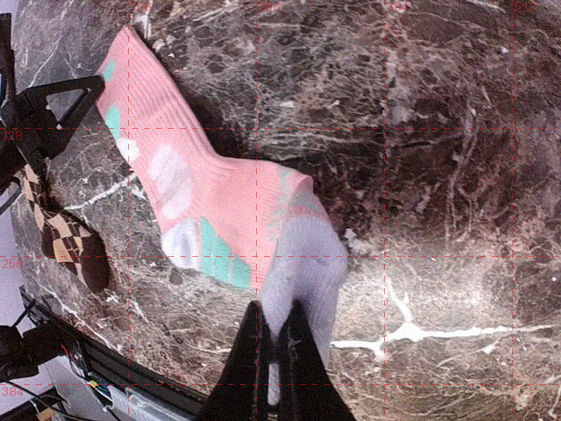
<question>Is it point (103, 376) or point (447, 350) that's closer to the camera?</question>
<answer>The nearer to the camera, of point (103, 376) and point (447, 350), is point (447, 350).</answer>
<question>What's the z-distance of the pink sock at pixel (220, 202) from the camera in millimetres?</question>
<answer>The estimated depth of the pink sock at pixel (220, 202) from the camera is 199 mm.</answer>
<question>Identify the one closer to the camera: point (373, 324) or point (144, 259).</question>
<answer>Looking at point (373, 324) and point (144, 259), the camera sits closer to point (373, 324).</answer>
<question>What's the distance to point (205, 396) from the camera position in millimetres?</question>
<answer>Point (205, 396) appears at a camera distance of 260 mm.</answer>
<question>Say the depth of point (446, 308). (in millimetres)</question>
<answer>Point (446, 308) has a depth from the camera of 155 mm.</answer>
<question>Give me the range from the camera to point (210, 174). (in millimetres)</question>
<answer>The depth of point (210, 174) is 201 mm.</answer>
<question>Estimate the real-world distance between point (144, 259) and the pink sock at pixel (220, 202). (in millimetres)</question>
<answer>Measured point to point, point (144, 259) and the pink sock at pixel (220, 202) are 116 mm apart.</answer>
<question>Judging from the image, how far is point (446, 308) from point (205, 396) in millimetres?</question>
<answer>Point (446, 308) and point (205, 396) sit about 241 mm from each other.</answer>
